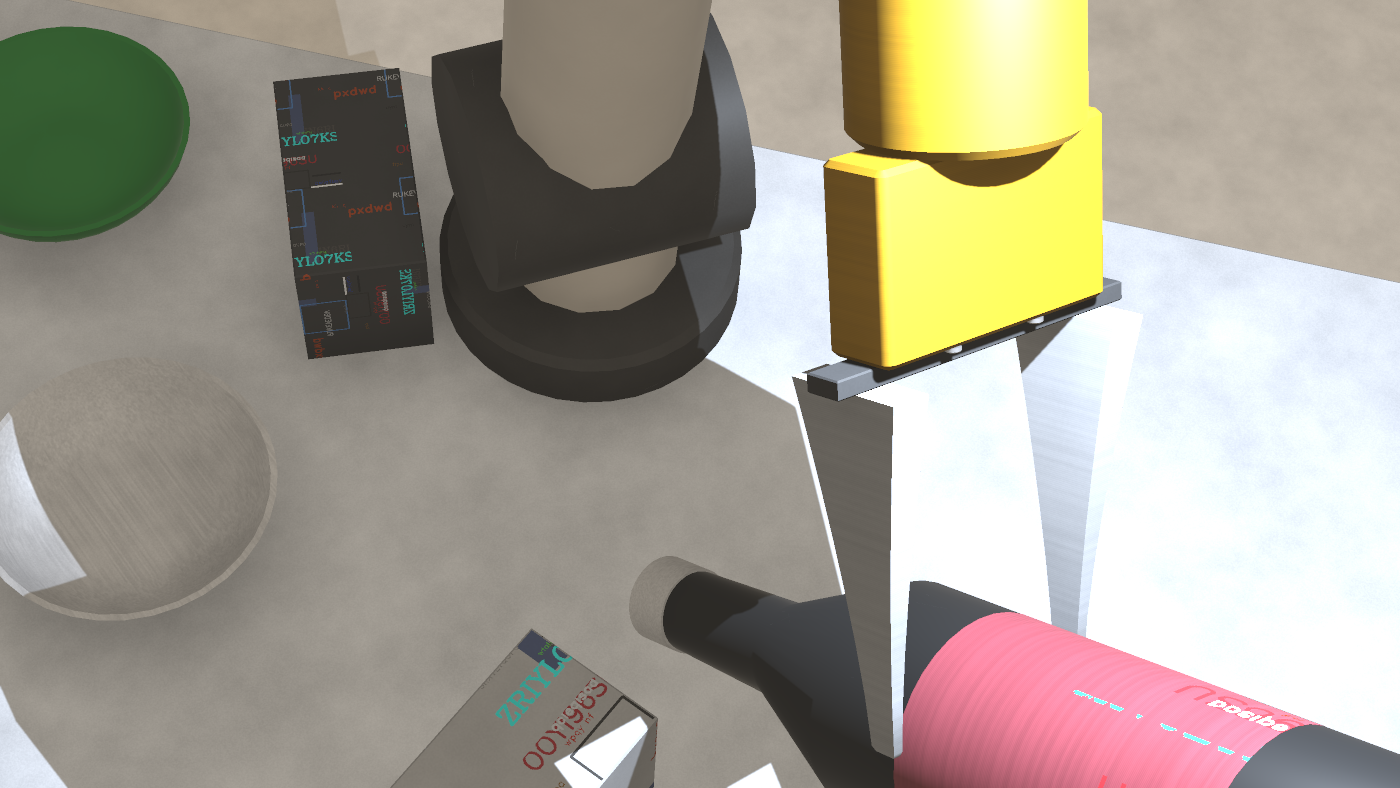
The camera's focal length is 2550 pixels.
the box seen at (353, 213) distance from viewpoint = 117 cm
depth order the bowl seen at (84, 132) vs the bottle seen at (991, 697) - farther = the bowl
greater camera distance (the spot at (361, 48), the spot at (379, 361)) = the spot at (361, 48)
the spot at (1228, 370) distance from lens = 123 cm
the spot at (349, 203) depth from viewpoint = 117 cm
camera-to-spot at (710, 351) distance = 122 cm
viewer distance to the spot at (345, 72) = 130 cm
